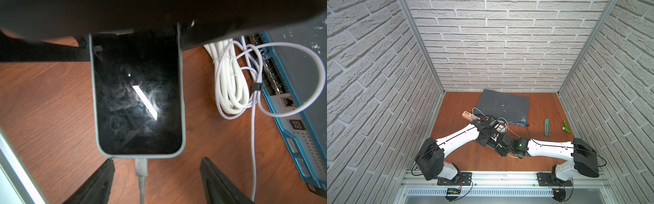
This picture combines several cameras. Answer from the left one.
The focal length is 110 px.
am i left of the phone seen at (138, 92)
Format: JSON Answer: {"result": false}
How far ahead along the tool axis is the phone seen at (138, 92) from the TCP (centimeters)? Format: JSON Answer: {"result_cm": 2.4}
